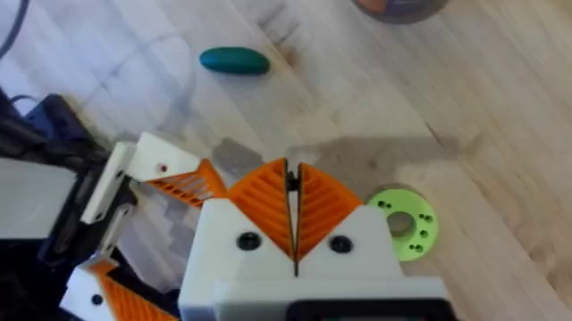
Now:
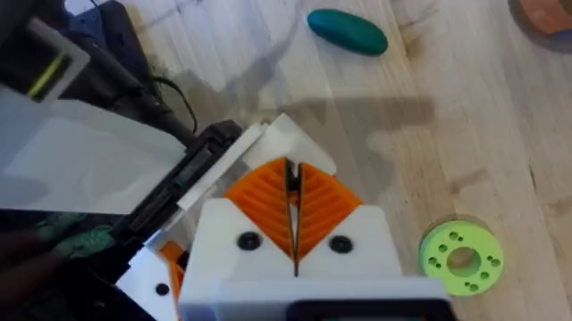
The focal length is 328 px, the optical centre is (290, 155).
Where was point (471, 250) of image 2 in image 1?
[403, 213]
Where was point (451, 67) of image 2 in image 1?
[329, 63]
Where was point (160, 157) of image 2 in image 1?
[50, 184]
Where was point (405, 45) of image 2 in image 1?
[285, 58]
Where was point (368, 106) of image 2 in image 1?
[273, 115]
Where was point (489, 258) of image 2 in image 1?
[421, 216]
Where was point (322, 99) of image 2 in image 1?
[234, 121]
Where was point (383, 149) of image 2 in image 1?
[298, 147]
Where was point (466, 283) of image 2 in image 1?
[411, 246]
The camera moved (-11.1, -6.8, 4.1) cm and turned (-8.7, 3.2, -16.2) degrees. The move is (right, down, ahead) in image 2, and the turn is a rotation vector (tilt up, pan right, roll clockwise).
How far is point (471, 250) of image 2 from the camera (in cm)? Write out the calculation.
In image 1: (403, 213)
Lens distortion: small
With the camera's turn undone = (403, 213) rotated by (8.7, -3.2, 16.2) degrees = (368, 188)
Parallax in x = 368 - 471 = -103 px
Pixels from centre = 368 - 290 = 78 px
Depth = (focal length * move right - pixels from centre * move ahead) / parallax = (328 * (-11.1) - 78 * 4.1) / (-103) = (-3640.8 - 319.8) / (-103) = -3960.6 / (-103) = 38.5 cm
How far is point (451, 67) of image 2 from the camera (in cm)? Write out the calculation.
In image 1: (329, 63)
Lens distortion: small
With the camera's turn undone = (329, 63) rotated by (8.7, -3.2, 16.2) degrees = (345, 21)
Parallax in x = 345 - 451 = -106 px
Pixels from centre = 345 - 290 = 55 px
Depth = (focal length * move right - pixels from centre * move ahead) / parallax = (328 * (-11.1) - 55 * 4.1) / (-106) = (-3640.8 - 225.5) / (-106) = -3866.3 / (-106) = 36.5 cm
